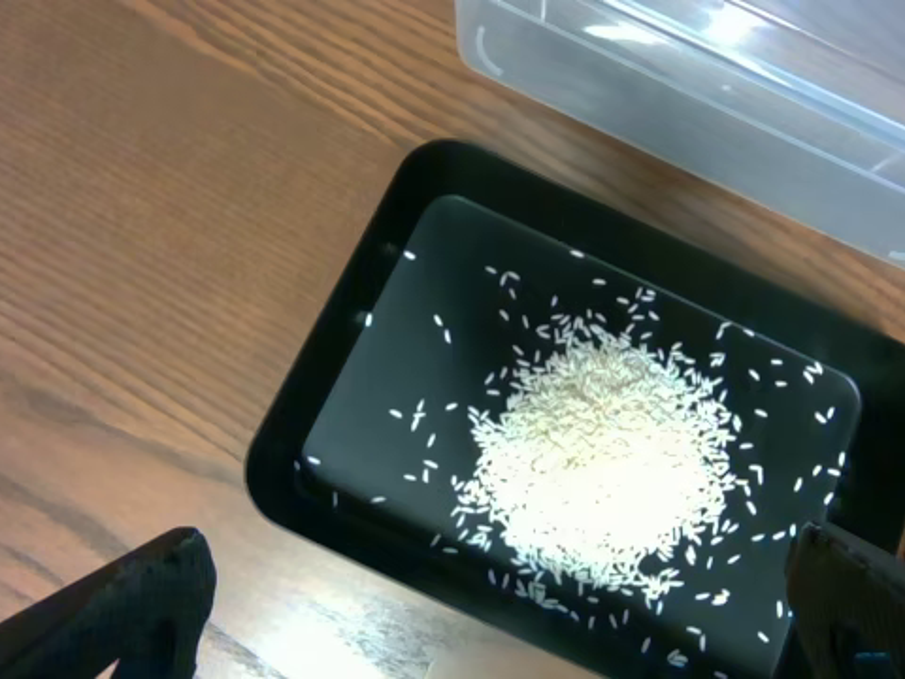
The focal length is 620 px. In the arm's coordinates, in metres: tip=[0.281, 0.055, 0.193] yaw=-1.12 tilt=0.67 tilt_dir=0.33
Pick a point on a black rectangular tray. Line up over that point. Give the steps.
Black rectangular tray: at (470, 210)
Going straight down, the gripper lands at: (458, 500)
Gap right in the image ≈ 0.001 m
Gap up in the image ≈ 0.145 m
Image right, in the arm's axes = (cos(yaw), sin(yaw)) = (cos(-1.12), sin(-1.12)) = (0.436, -0.900)
Image up, in the arm's axes = (-sin(yaw), cos(yaw)) = (0.900, 0.436)
Move = gap right × image right + gap up × image up = 0.001 × (0.436, -0.900) + 0.145 × (0.900, 0.436) = (0.131, 0.062) m
New position = tip + move = (0.281, 0.055) + (0.131, 0.062) = (0.412, 0.117) m
Length of the move = √(0.131² + 0.062²) = 0.145 m
Lined up before the move (within 0.02 m)? 0.145 ≥ 0.02, so no
